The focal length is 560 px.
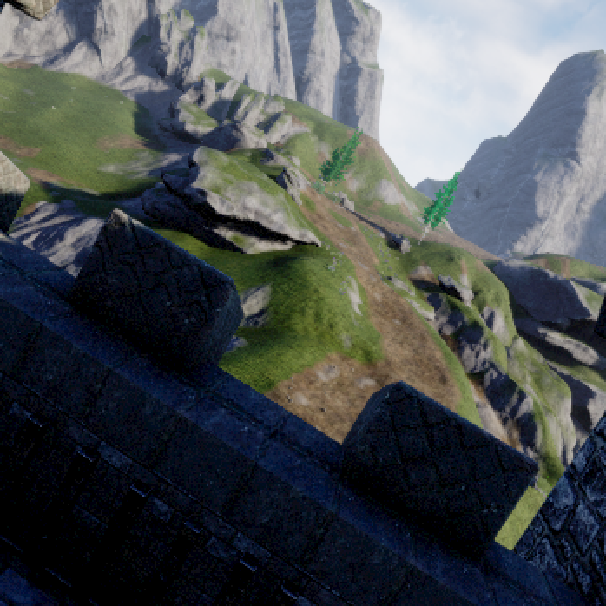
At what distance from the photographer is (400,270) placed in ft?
212

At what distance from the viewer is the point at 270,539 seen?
14.6 ft

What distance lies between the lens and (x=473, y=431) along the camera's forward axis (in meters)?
4.72

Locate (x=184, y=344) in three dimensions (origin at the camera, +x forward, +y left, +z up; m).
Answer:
(5.08, 1.08, -0.35)

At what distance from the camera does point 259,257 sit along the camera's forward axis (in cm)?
4600

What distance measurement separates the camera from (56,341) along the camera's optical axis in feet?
15.1

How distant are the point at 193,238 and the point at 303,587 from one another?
4485 cm

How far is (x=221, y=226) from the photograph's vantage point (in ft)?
157

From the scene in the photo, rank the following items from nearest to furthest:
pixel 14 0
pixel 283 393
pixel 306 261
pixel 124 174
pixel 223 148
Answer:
pixel 14 0
pixel 283 393
pixel 306 261
pixel 124 174
pixel 223 148

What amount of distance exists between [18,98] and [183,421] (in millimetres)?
81981

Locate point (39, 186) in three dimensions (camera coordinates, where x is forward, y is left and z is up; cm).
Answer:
(5168, 2490, 1115)

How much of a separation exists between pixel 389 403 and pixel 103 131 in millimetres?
75977

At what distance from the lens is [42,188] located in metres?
51.7

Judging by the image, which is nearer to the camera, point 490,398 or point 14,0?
point 14,0

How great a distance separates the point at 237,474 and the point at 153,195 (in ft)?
165

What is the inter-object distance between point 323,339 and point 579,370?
48.4 meters

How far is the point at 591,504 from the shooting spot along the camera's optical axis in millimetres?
6226

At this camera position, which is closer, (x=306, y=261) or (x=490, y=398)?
(x=306, y=261)

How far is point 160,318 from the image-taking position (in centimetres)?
509

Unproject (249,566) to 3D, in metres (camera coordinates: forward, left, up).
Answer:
(4.31, 0.41, -1.95)

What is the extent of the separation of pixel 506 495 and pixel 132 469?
308 cm

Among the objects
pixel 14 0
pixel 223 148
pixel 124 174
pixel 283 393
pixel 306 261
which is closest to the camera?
pixel 14 0

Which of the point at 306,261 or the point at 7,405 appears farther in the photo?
the point at 306,261
